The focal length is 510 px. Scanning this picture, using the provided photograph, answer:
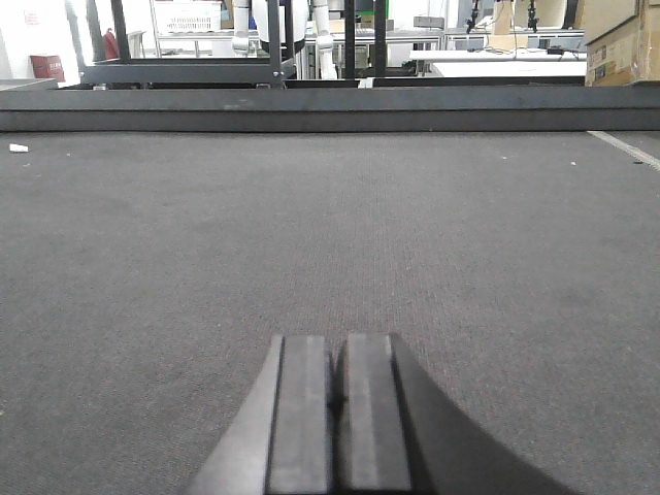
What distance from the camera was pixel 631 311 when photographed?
1.261 ft

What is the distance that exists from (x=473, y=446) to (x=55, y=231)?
0.569 meters

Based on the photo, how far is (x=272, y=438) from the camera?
8.2 centimetres

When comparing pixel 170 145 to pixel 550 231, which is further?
pixel 170 145

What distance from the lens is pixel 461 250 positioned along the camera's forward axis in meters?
0.488

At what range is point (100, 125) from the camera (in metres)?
0.974

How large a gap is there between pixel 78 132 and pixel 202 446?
0.866 metres

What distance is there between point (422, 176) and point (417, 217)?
14.4 centimetres

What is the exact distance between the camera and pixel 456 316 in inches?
15.13

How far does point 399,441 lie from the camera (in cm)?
8.1

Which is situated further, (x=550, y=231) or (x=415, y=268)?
(x=550, y=231)

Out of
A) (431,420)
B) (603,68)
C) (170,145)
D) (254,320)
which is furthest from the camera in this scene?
(603,68)

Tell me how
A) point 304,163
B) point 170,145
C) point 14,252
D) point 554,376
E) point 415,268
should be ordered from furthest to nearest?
point 170,145
point 304,163
point 14,252
point 415,268
point 554,376

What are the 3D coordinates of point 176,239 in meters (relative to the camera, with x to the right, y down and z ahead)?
(-0.157, 0.010, 0.527)

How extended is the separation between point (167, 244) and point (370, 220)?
214mm

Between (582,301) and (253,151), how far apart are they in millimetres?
575

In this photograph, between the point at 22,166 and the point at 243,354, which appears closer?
the point at 243,354

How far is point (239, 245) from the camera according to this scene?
0.508m

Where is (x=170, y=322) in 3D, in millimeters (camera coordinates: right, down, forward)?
(-120, 69, 386)

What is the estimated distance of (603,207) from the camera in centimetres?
57.7

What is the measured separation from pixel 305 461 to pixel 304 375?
0.068 feet

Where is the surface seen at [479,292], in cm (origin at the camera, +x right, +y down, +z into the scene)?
(12.1, 5.0, 41.6)

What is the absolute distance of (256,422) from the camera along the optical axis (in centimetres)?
8.6
